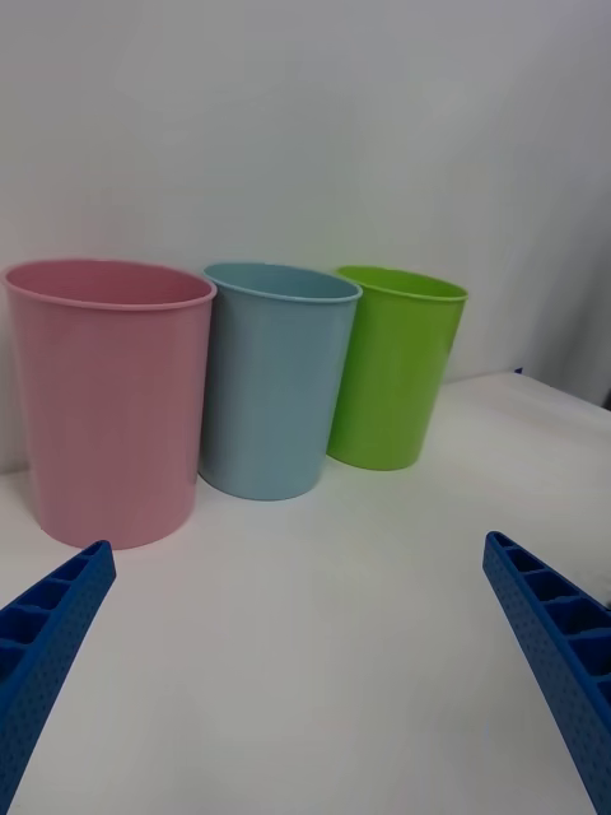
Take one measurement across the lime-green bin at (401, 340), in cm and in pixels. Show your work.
Physical span ≈ 26.2 cm
Edge pixels: (375, 469), (404, 271)
Apparent span = √((404 − 375)² + (469 − 271)²) = 200 px
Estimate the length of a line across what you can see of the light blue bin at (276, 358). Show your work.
Physical span ≈ 26.6 cm
Edge pixels: (277, 498), (282, 267)
Apparent span = √((282 − 277)² + (498 − 267)²) = 231 px
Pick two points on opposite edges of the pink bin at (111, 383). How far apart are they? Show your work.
Physical span ≈ 14.4 cm
Edge pixels: (21, 401), (202, 407)
Apparent span = √((202 − 21)² + (407 − 401)²) = 181 px
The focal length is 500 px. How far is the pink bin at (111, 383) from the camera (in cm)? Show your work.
Distance from the camera = focal length × physical span / apparent span = 500 × 14.4 / 181 = 39.8 cm
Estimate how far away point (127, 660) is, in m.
0.346
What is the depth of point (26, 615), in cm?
11.9
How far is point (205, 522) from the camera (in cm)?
49.2
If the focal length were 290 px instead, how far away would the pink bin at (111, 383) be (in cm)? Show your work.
Distance from the camera = focal length × physical span / apparent span = 290 × 14.4 / 181 = 23.1 cm
